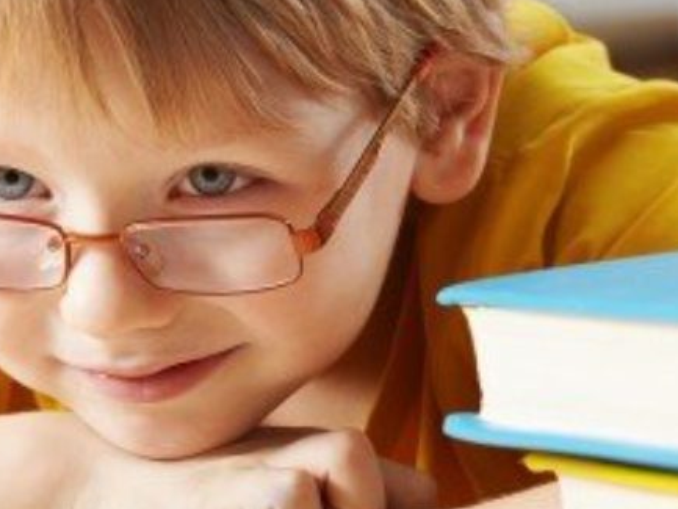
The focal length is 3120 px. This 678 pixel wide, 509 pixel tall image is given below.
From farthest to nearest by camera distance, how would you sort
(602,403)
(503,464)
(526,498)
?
(503,464)
(526,498)
(602,403)

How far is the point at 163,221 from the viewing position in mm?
1050

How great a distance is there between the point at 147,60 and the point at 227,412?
16 cm

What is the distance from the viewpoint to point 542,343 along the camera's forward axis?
0.86 metres

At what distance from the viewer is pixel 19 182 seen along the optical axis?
1086 mm

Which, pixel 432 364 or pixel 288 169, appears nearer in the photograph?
pixel 288 169

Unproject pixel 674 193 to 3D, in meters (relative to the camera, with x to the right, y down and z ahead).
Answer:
(0.13, -0.02, 1.25)

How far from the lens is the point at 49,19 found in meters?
1.04

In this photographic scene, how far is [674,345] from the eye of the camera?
79 centimetres

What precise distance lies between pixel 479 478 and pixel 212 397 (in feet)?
0.66

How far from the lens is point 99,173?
1042mm

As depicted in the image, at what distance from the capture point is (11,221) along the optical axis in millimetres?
1081

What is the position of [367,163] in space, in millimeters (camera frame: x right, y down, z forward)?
(10, -33, 1118)

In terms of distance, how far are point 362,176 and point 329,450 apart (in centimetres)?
10

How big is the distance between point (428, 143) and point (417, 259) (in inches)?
4.2

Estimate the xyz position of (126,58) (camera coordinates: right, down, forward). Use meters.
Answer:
(-0.07, -0.06, 1.03)

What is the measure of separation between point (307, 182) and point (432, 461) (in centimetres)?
26

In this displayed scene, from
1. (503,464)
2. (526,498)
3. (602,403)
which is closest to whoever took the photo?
(602,403)

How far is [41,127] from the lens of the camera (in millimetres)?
1047

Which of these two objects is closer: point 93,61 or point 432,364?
point 93,61

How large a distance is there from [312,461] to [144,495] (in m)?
0.06

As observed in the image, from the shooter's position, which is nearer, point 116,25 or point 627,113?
point 116,25

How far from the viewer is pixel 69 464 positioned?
1.12 meters
